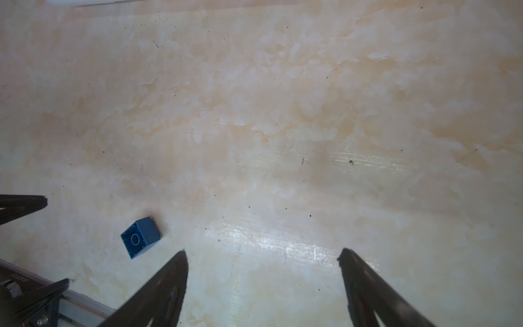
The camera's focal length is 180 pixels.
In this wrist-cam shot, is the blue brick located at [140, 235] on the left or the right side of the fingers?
Left

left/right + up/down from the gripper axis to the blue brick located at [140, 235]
14.8 cm left, 9.4 cm down

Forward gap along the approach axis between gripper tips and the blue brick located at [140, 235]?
Approx. 9.9 cm

